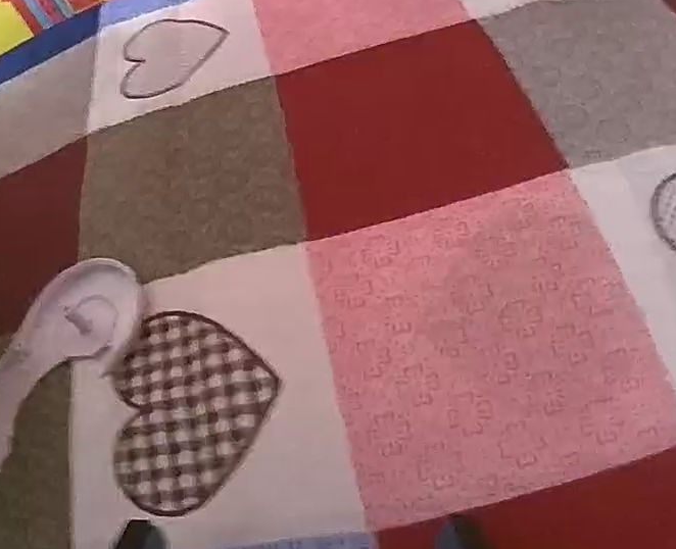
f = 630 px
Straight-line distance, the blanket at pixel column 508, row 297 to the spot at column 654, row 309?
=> Around 3.6 centimeters, point to point.
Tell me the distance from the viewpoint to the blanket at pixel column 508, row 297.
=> Depth: 14.7 centimeters.
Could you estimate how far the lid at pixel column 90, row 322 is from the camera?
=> 17.4 centimeters from the camera.
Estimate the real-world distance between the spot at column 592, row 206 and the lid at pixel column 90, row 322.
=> Roughly 14.3 centimeters in a straight line.
